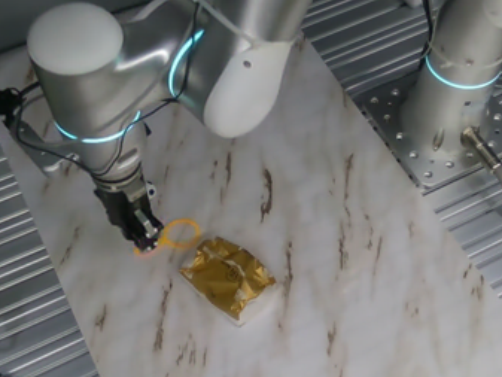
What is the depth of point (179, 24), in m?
0.731
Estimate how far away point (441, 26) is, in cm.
102.9
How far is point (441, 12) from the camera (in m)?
1.026
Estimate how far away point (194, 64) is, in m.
0.722
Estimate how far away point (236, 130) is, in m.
0.755
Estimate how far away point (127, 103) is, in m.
0.769
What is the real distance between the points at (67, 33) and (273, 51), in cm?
20.1
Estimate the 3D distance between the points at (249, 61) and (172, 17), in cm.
10.8
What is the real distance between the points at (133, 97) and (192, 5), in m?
0.122
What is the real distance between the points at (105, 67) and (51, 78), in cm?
5.6
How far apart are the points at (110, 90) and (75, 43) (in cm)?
7.6
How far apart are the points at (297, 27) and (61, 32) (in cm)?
23.3
